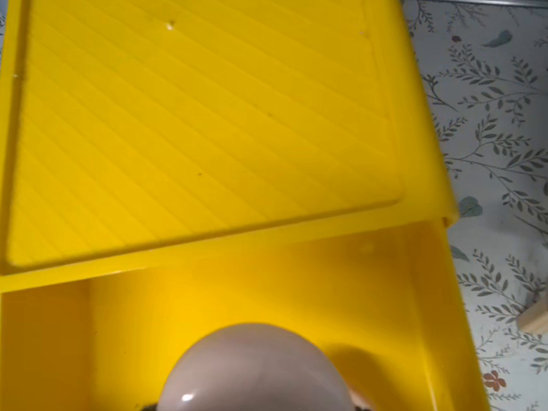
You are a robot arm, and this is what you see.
- I'd like the distance from the camera to the spot at pixel (507, 81). Reply in plain English.
- The depth is 34.8 cm.
- I'd like the distance from the camera to the spot at pixel (2, 365). Reply in plain English.
- The depth is 13.8 cm.
- I'd like the distance from the camera to the spot at pixel (507, 263). Reply in plain English.
- The depth is 30.2 cm.
- I'd like the distance from the camera to the spot at pixel (485, 220). Reply in plain English.
- The depth is 31.5 cm.
